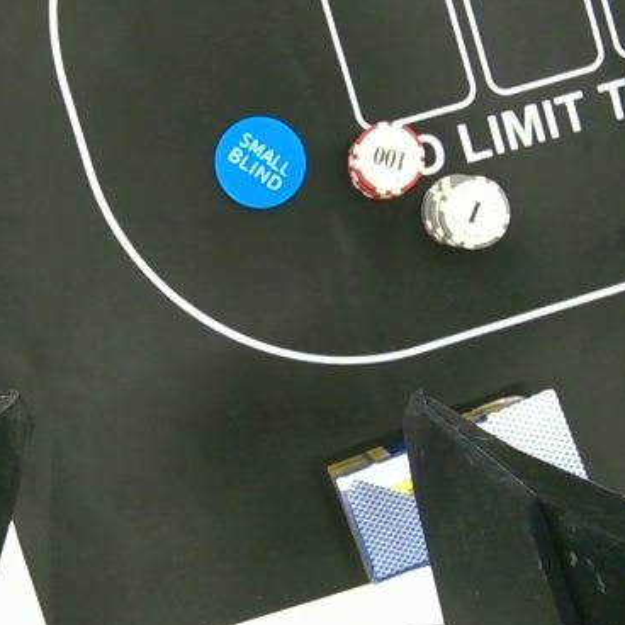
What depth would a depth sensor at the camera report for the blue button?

36.6 cm

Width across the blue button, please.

5.0 cm

